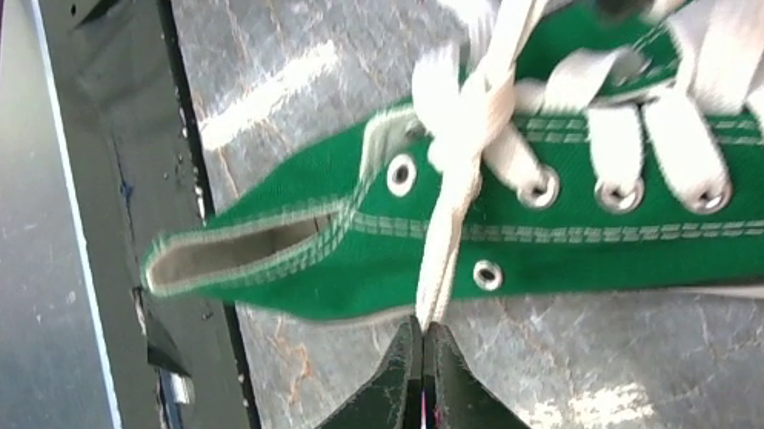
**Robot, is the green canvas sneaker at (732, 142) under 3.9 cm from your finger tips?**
No.

